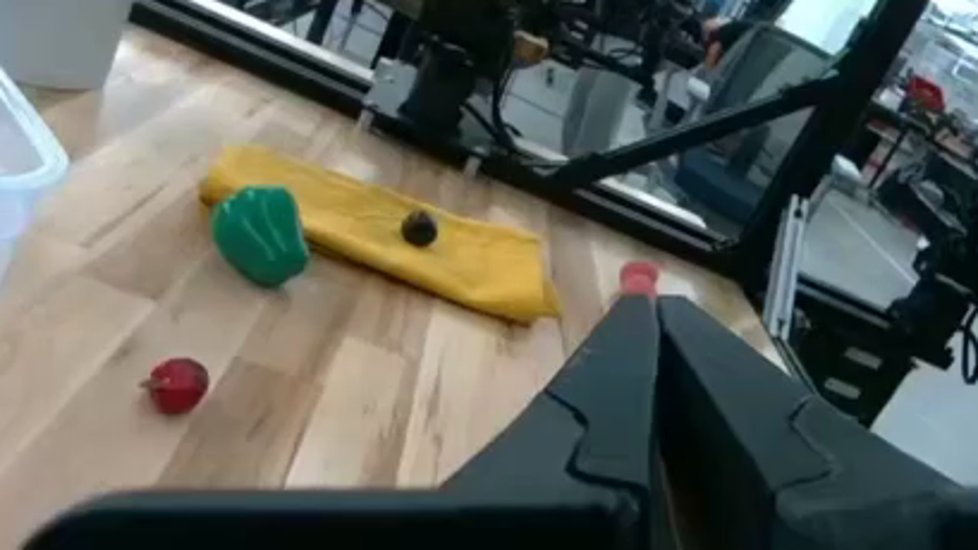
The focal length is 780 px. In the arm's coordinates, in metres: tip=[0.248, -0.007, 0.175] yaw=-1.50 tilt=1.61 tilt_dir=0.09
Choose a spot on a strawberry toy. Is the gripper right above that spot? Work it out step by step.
Strawberry toy: at (178, 376)
Going straight down, the gripper lands: below the picture
Error right in the picture ≈ -0.115 m
Error up in the picture ≈ 0.184 m
Picture right, in the arm's axes = (cos(yaw), sin(yaw)) = (cos(-1.50), sin(-1.50)) = (0.071, -0.997)
Picture up, in the arm's axes = (-sin(yaw), cos(yaw)) = (0.997, 0.071)
Move = error right · picture right + error up · picture up = -0.115 · (0.071, -0.997) + 0.184 · (0.997, 0.071) = (0.175, 0.128) m
New position = tip + move = (0.248, -0.007) + (0.175, 0.128) = (0.423, 0.121) m
Length of the move = √(0.175² + 0.128²) = 0.217 m
Lined up (within 0.02 m)? 0.217 ≥ 0.02, so no
